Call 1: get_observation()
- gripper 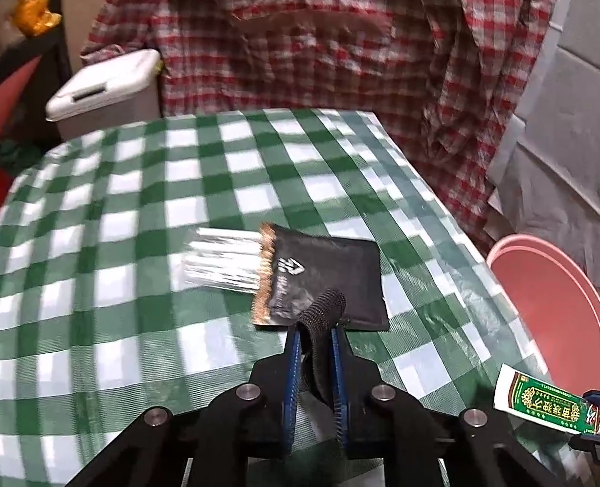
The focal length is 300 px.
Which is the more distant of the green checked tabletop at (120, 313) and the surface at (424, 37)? the surface at (424, 37)
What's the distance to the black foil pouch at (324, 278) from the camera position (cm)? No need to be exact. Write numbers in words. nineteen centimetres
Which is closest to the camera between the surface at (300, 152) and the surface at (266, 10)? the surface at (300, 152)
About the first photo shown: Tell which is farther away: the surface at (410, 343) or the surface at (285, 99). the surface at (285, 99)
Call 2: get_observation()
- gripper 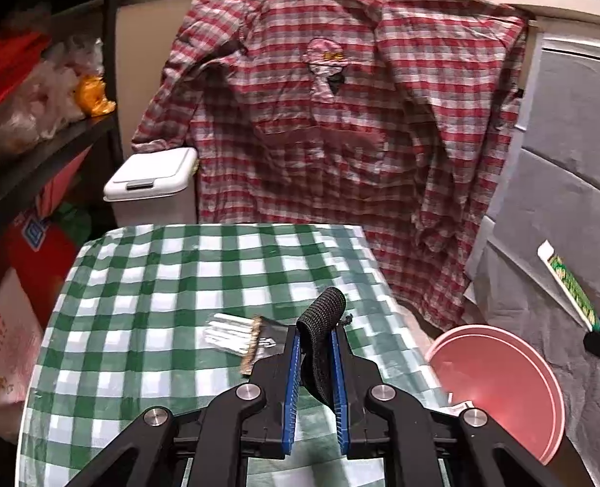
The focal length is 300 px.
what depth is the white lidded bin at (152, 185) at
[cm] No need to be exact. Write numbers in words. fifty-five centimetres
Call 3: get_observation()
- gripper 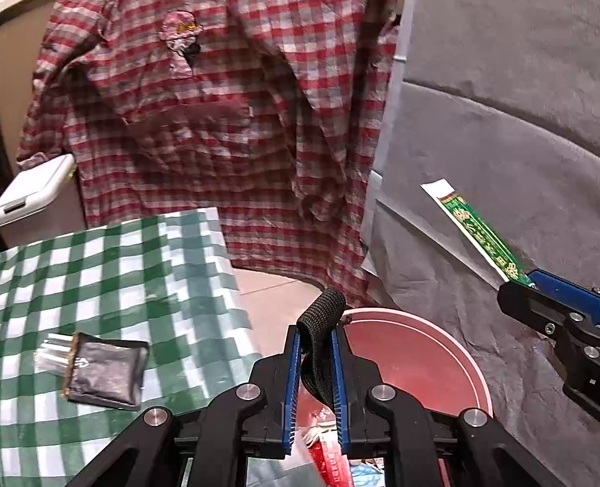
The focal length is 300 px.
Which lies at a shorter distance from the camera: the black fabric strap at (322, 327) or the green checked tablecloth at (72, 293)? the black fabric strap
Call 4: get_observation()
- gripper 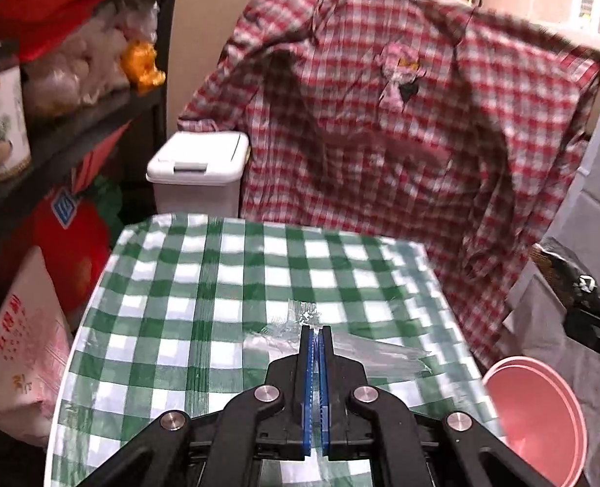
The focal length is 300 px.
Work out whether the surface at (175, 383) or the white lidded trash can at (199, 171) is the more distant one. the white lidded trash can at (199, 171)
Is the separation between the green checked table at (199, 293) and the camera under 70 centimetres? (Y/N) Y
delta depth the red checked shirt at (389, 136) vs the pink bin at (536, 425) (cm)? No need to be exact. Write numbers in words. twenty-eight centimetres
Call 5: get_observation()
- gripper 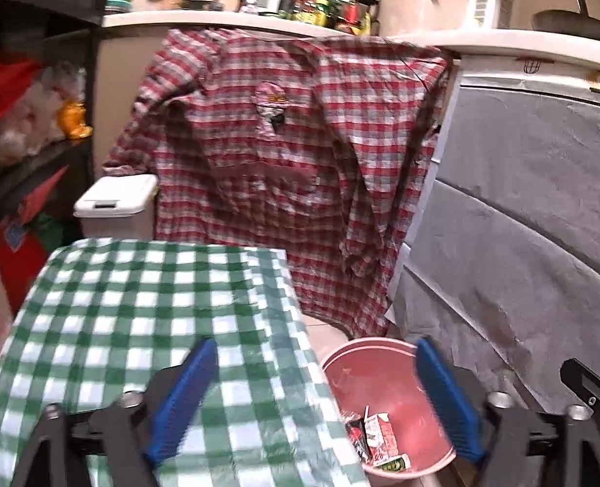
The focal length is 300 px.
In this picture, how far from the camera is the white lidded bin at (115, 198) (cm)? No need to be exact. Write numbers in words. sixty-three centimetres
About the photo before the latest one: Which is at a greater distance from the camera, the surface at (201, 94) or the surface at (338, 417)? the surface at (201, 94)
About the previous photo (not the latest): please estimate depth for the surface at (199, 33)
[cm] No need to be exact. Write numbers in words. fifty-five centimetres
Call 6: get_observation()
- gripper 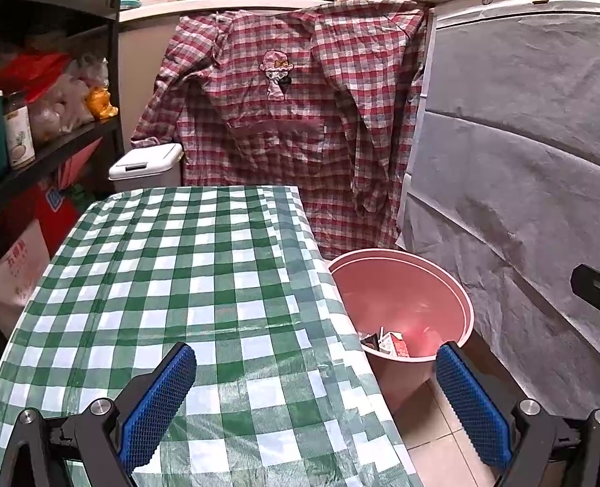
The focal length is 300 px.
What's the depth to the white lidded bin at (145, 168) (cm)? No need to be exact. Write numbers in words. seventy-one centimetres
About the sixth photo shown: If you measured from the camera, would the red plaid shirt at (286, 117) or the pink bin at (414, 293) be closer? the pink bin
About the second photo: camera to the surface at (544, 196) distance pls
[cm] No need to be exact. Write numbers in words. thirty-seven centimetres
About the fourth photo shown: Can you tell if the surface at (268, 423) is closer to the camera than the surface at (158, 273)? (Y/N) Y
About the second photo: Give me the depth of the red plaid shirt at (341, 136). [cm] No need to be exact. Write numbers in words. sixty-three centimetres
